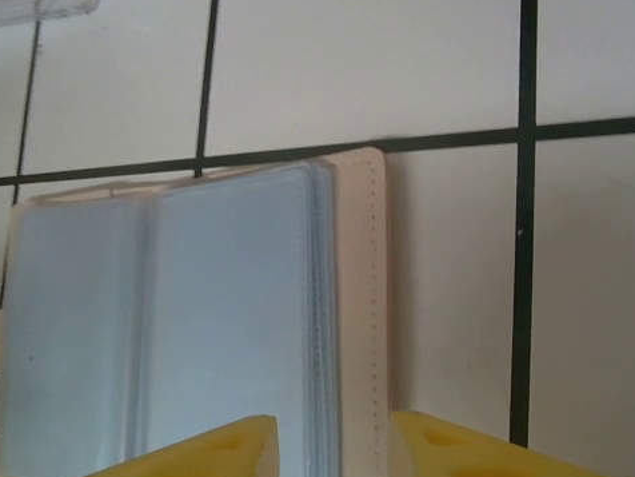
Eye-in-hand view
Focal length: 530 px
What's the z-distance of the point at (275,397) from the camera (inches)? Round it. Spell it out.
Six inches
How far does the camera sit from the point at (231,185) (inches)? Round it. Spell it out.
Six inches
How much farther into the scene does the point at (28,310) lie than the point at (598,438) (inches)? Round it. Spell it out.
Three inches
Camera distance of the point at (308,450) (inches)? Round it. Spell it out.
Five inches
